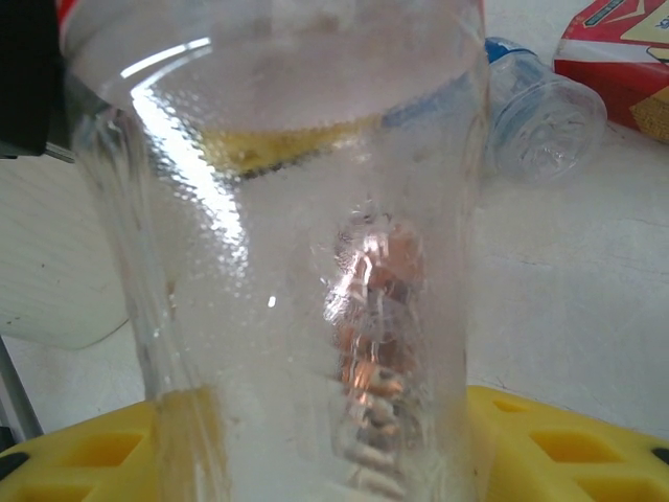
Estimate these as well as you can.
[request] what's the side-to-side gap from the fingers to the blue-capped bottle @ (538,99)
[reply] 117 millimetres right
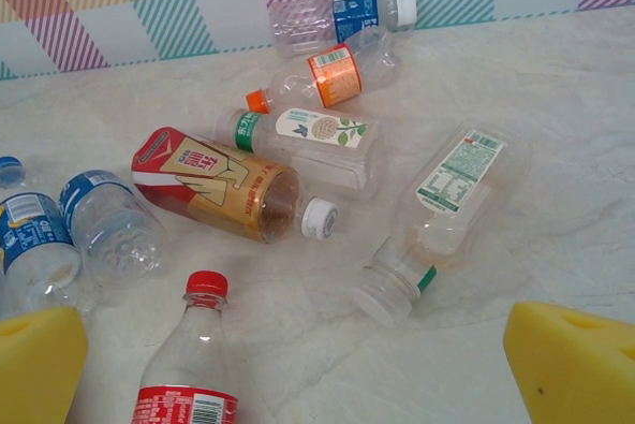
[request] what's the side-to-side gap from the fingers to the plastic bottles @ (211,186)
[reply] 62 millimetres left
